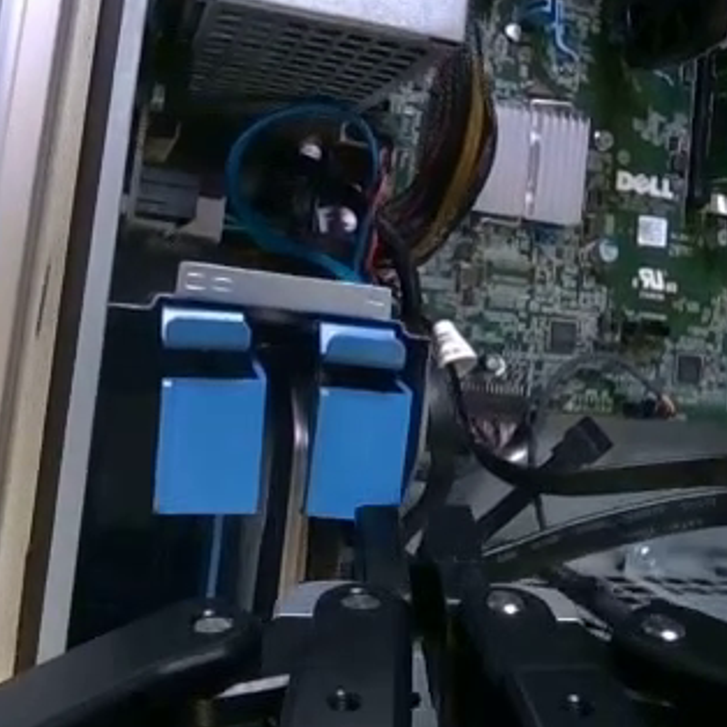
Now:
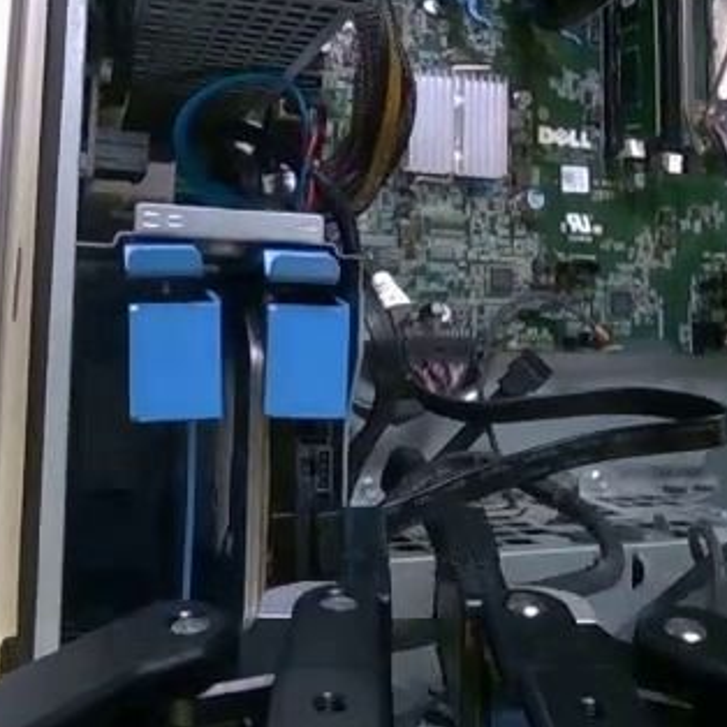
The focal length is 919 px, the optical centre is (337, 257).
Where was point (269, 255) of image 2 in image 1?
[327, 331]
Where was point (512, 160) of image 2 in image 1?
[587, 206]
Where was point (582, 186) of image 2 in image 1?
[659, 239]
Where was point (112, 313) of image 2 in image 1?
[142, 380]
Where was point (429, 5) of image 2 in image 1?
[511, 31]
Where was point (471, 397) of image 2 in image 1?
[518, 457]
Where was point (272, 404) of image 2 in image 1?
[315, 500]
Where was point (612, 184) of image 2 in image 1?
[691, 238]
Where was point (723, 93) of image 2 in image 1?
out of view
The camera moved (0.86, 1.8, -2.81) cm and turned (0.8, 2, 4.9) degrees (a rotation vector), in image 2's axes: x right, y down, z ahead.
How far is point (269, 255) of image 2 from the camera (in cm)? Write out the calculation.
Same point in image 1: (327, 331)
Lens distortion: small
With the camera's turn undone = (327, 331) rotated by (-0.8, -2, -4.9) degrees = (302, 346)
Disparity in y = 346 - 255 = 91 px
Pixels from centre = 346 - 257 = 89 px
Depth = (focal length * move down - pixels from centre * move ahead) / disparity = (919 * 1.8 - 89 * (-2.81)) / 91 = (1654.2 - (-250.09)) / 91 = 1904.29 / 91 = 20.9 cm
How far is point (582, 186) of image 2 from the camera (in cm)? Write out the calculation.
Same point in image 1: (659, 239)
Lens distortion: small
With the camera's turn undone = (659, 239) rotated by (-0.8, -2, -4.9) degrees = (621, 226)
Disparity in y = 226 - 186 = 40 px
Pixels from centre = 226 - 257 = -31 px
Depth = (focal length * move down - pixels from centre * move ahead) / disparity = (919 * 1.8 - (-31) * (-2.81)) / 40 = (1654.2 - 87.11) / 40 = 1567.09 / 40 = 39.2 cm
